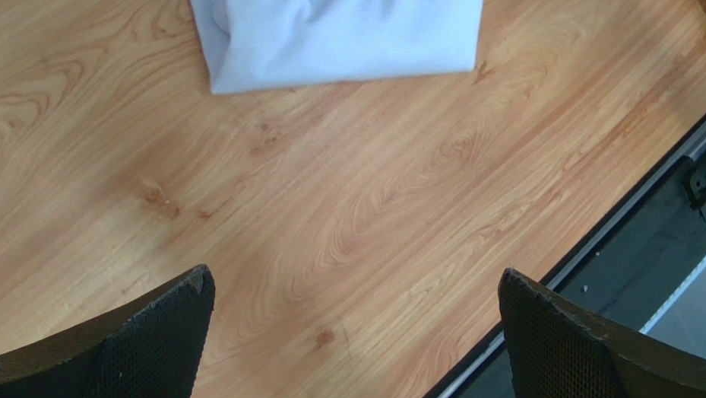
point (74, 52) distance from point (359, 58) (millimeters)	187
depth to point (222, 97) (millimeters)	355
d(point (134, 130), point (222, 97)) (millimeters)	63
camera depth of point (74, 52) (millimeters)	319
